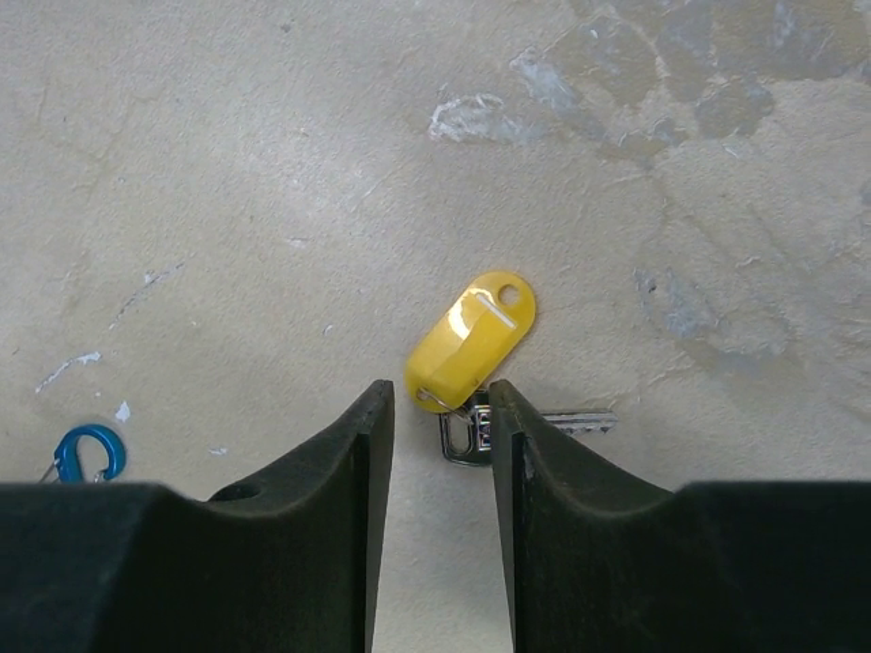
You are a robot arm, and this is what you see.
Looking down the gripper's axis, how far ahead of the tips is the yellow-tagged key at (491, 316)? roughly 2.2 cm
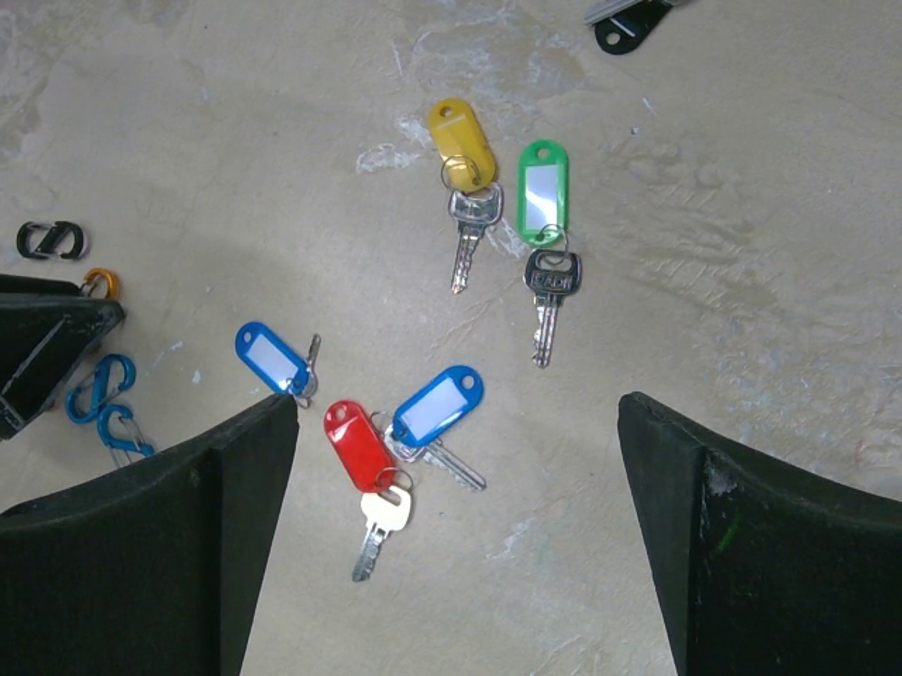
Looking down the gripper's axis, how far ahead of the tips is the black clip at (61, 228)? roughly 17.5 cm
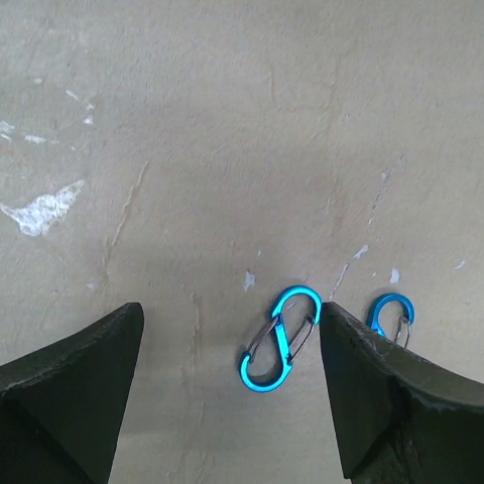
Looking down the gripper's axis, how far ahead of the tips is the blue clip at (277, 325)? roughly 0.9 cm
